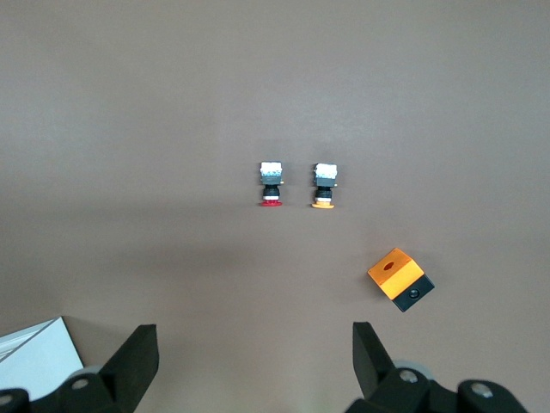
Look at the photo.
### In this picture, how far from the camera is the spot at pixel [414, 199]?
60.2 centimeters

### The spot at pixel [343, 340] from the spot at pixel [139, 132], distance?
53.9 centimeters

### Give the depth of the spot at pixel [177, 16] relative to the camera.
54.9 centimeters

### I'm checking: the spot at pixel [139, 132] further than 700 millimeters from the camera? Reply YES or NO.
NO

